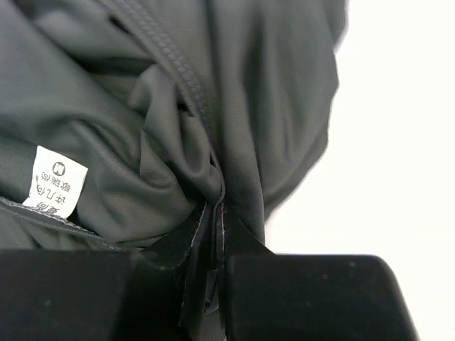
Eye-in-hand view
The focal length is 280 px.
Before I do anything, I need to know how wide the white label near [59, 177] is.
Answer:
About 2.3cm
